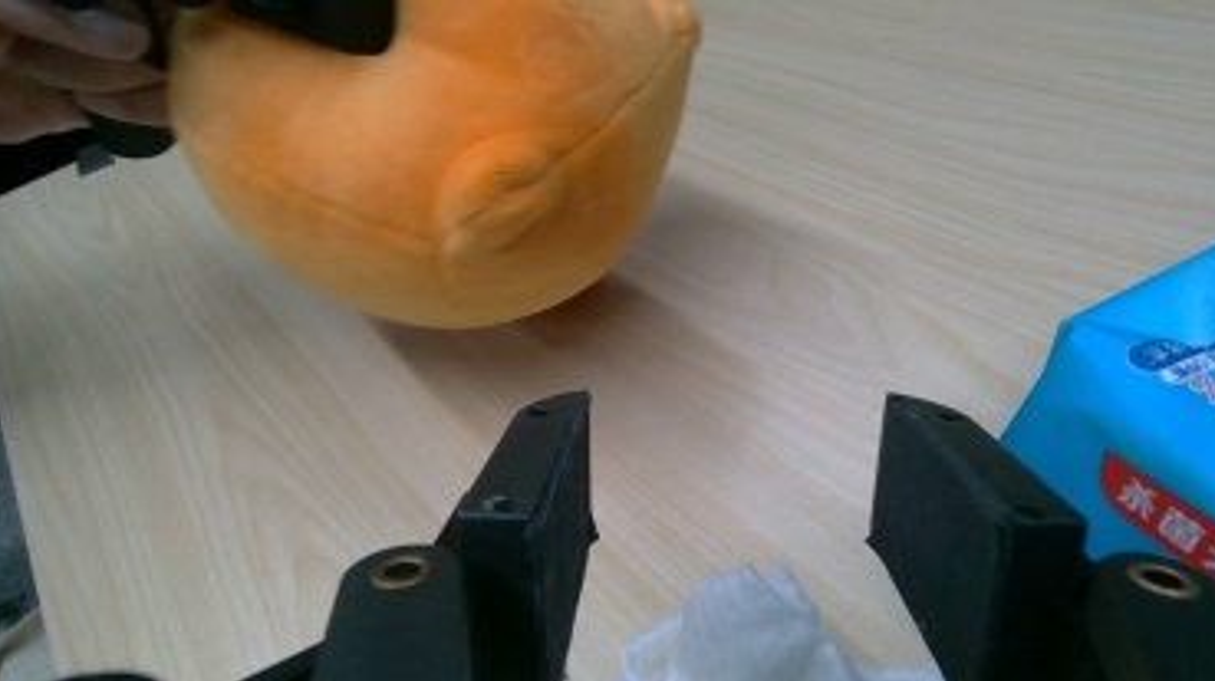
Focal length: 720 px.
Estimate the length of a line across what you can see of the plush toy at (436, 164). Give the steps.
Real size ≈ 12.2 cm
Edges: (195, 164), (663, 164)
Size in pixels = 663 - 195 = 468 px
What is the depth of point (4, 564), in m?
1.167
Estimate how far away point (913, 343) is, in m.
0.220
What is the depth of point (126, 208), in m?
0.412
